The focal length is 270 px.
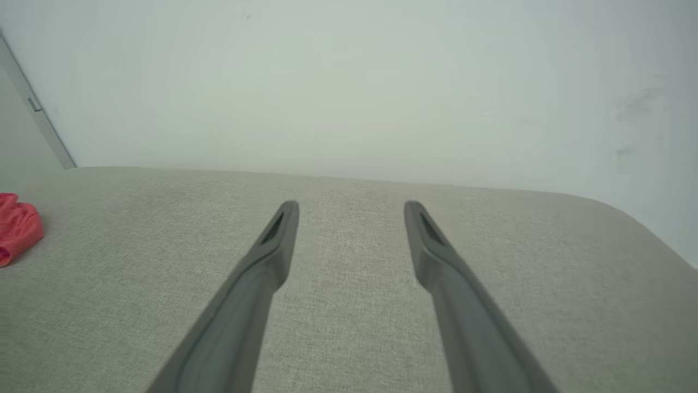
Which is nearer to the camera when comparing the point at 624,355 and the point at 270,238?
the point at 270,238

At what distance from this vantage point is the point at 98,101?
2.112ft

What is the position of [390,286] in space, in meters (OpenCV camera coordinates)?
(0.040, 0.087, 0.251)

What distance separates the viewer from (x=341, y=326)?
21.7 cm

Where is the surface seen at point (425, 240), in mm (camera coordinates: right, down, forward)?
(24, 15, 84)

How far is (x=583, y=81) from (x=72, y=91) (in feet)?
3.766

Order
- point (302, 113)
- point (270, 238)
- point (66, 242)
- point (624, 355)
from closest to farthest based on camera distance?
point (270, 238) < point (624, 355) < point (66, 242) < point (302, 113)

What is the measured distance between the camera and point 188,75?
1.883ft

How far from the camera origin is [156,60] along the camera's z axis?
1.865 ft

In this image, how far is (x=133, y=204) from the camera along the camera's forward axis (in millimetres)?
382

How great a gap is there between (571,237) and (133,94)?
0.891 m

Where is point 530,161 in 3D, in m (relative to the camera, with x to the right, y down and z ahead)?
(0.386, -0.067, 0.553)

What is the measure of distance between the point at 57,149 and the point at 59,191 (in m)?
0.468

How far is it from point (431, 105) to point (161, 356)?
0.544 metres

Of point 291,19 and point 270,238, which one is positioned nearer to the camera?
point 270,238

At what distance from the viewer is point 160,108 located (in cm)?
62.5

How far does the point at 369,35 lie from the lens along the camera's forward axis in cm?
48.5

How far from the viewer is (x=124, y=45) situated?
1.842 ft

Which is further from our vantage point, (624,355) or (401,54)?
(401,54)

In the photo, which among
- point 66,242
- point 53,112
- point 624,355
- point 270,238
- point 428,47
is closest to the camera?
point 270,238

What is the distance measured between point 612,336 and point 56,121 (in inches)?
46.65

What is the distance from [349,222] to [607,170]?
585 mm

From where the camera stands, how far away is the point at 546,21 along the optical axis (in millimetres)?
433
